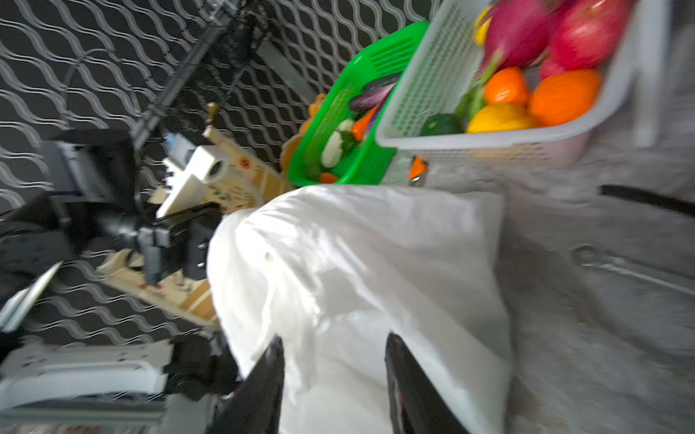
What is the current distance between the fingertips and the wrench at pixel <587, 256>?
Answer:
about 27.9 centimeters
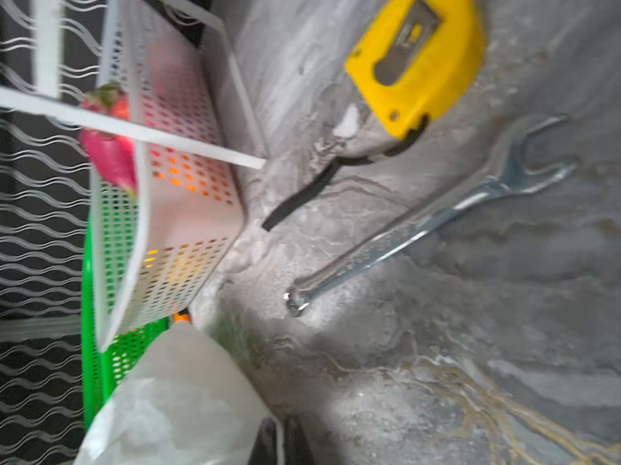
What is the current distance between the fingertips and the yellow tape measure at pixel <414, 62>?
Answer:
about 15.4 centimeters
